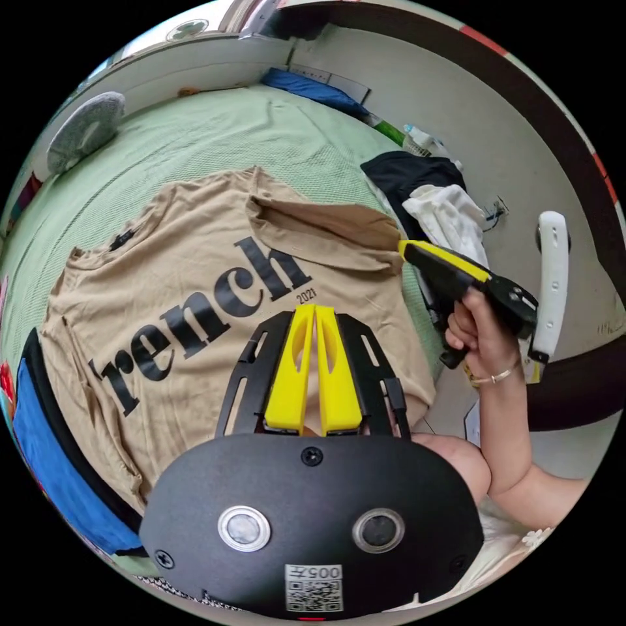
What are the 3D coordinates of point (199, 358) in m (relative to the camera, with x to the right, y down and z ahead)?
(-0.130, 0.046, 0.176)

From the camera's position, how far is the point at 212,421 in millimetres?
166

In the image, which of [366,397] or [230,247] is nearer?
[366,397]

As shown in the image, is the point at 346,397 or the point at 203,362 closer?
the point at 346,397

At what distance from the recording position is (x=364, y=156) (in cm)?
39.1

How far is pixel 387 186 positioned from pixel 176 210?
36.4 cm

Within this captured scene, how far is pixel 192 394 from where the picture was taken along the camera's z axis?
16.5cm

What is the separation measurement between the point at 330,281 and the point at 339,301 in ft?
0.10

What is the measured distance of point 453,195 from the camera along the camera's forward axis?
23.4 centimetres

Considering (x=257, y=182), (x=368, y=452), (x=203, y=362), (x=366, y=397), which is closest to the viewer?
(x=368, y=452)

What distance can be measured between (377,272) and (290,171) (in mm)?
251

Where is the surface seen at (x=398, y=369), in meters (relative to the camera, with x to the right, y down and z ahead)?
(0.117, 0.075, 0.236)

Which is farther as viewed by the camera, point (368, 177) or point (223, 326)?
point (368, 177)

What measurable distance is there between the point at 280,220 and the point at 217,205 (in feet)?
0.34

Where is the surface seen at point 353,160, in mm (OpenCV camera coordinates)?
(93, -389, 352)

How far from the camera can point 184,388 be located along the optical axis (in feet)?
0.54

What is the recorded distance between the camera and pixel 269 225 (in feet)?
0.77

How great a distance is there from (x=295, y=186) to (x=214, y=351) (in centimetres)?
29.0

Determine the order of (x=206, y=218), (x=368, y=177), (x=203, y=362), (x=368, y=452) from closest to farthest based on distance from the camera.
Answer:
(x=368, y=452)
(x=203, y=362)
(x=206, y=218)
(x=368, y=177)

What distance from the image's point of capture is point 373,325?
24.7 centimetres

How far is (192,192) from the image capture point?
0.21 m

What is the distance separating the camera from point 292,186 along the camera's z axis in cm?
26.8

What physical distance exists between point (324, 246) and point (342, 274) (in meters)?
0.05
